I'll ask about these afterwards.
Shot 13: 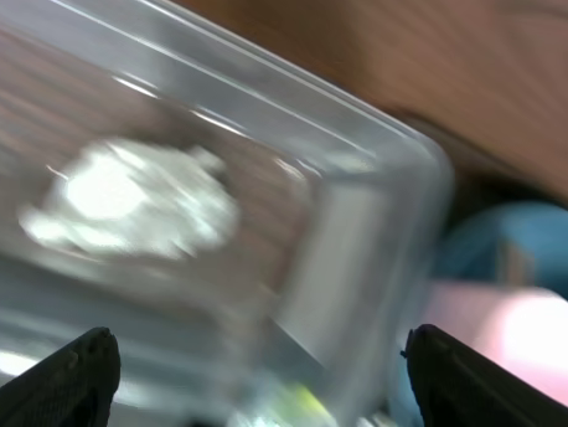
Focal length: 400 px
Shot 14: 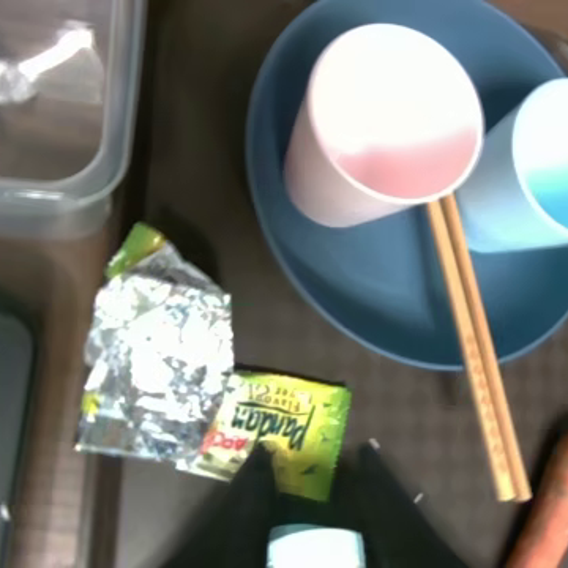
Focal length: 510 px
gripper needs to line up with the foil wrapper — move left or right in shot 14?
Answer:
Left
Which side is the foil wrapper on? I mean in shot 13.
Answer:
Left
